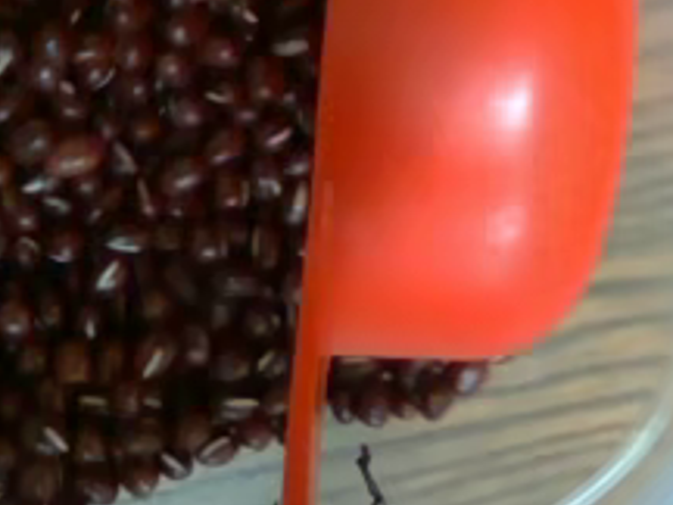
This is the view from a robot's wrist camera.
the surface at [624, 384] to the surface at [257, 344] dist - 0.099 m
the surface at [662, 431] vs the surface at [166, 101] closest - the surface at [166, 101]
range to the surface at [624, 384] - 0.219 m
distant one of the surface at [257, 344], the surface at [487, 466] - the surface at [487, 466]
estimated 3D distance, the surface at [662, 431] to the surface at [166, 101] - 0.143 m
